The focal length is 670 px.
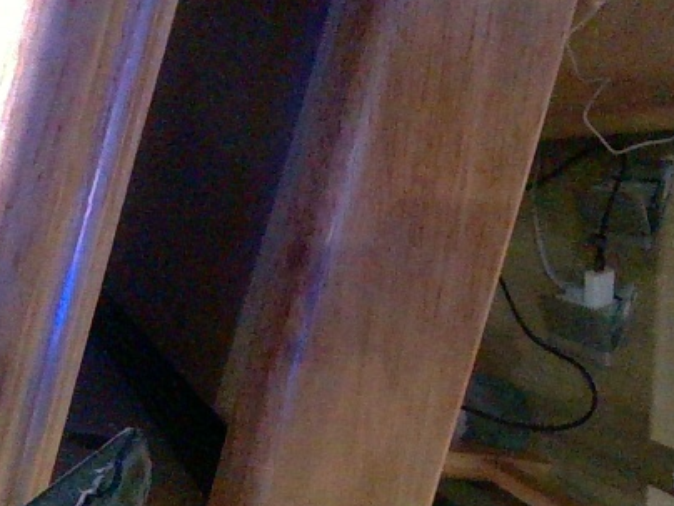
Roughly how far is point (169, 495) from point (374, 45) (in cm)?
10.4

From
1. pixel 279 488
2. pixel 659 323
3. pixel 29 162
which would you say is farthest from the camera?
pixel 659 323

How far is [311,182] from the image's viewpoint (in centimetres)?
13.4

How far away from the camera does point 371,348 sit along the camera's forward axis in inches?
5.27

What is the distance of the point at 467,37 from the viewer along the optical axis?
0.134 meters

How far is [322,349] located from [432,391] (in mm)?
27

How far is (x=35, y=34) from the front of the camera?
100mm

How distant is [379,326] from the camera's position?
0.134 m

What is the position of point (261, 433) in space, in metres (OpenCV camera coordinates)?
(-0.015, 0.036, 0.129)

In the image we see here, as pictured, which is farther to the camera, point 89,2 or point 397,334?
point 397,334

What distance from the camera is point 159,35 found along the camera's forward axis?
0.107 metres

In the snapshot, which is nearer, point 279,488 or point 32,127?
point 32,127

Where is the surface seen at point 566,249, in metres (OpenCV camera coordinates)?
(0.364, -0.004, 1.053)

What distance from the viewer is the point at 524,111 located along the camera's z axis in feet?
0.455

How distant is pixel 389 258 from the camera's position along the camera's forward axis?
0.437 feet

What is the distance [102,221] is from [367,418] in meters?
0.065

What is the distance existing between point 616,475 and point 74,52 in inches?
35.82

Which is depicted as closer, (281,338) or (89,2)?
(89,2)

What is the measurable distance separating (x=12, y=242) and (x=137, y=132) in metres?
0.025

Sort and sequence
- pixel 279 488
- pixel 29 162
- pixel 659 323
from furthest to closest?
pixel 659 323 → pixel 279 488 → pixel 29 162

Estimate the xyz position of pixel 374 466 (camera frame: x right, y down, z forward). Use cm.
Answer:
(0.8, 4.5, 13.7)

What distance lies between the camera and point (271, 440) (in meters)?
0.128

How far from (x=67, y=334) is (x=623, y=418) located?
2.958 feet
